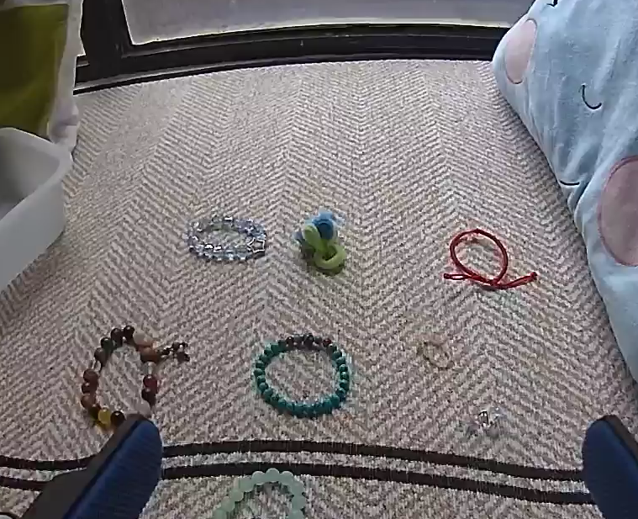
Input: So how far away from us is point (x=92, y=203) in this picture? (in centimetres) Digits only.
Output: 48.8
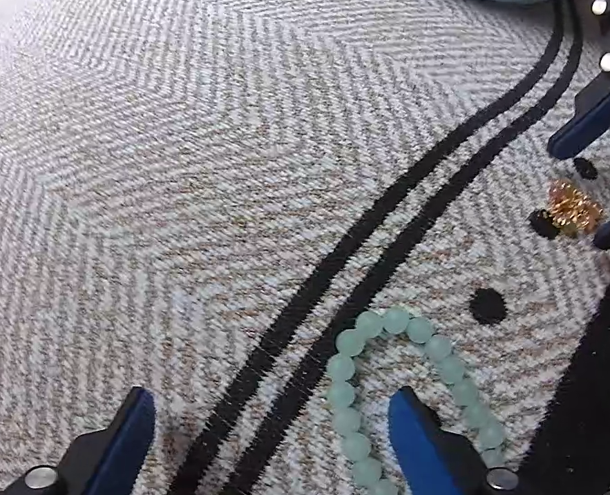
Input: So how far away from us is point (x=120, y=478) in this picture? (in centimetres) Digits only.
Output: 7.8
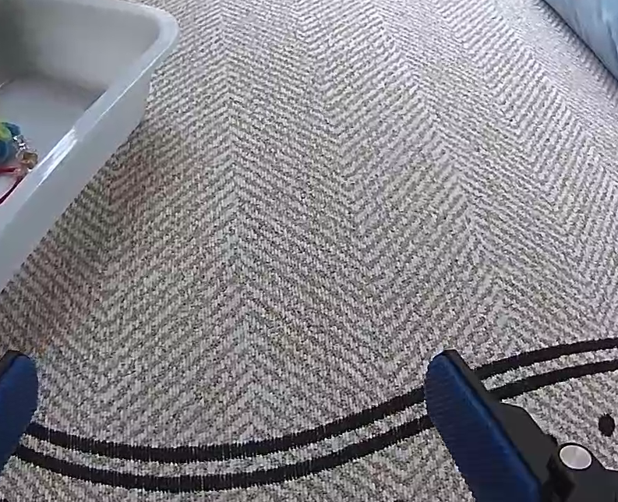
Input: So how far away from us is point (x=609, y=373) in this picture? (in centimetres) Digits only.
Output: 25.4
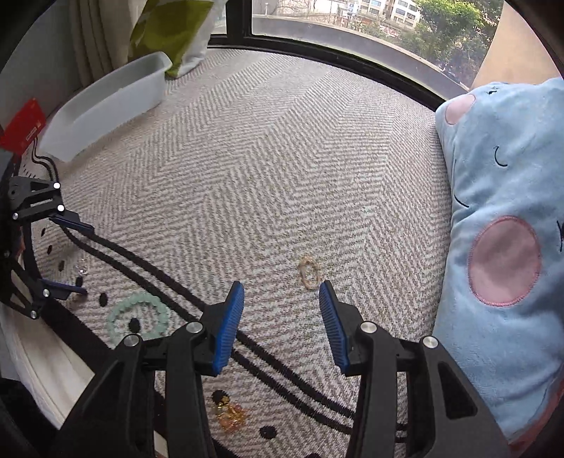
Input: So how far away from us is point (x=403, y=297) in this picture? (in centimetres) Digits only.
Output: 16.7
